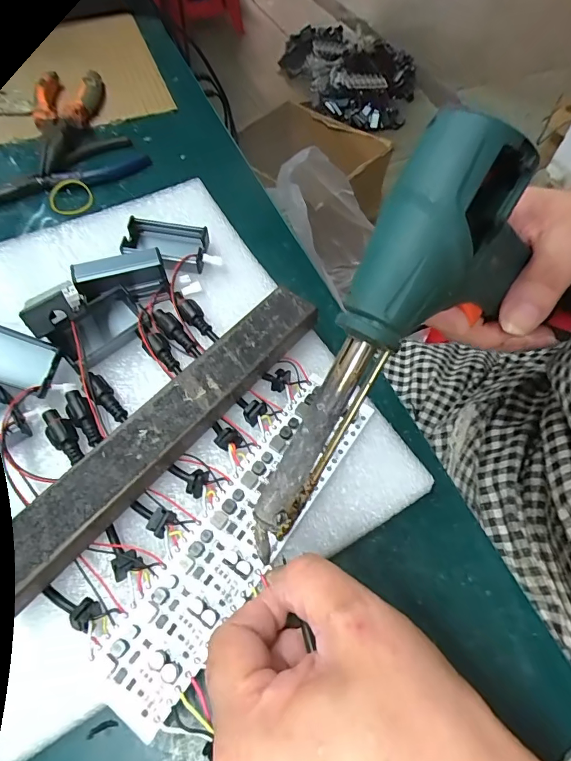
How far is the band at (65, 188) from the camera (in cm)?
34.2
